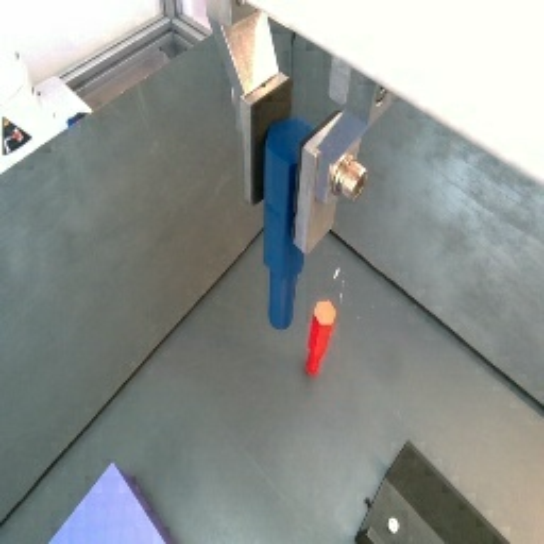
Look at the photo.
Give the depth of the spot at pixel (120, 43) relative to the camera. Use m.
The depth is 0.779 m.

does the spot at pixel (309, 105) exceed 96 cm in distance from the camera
no

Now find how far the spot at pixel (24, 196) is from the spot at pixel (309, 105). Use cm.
Best guess: 37.9 cm.

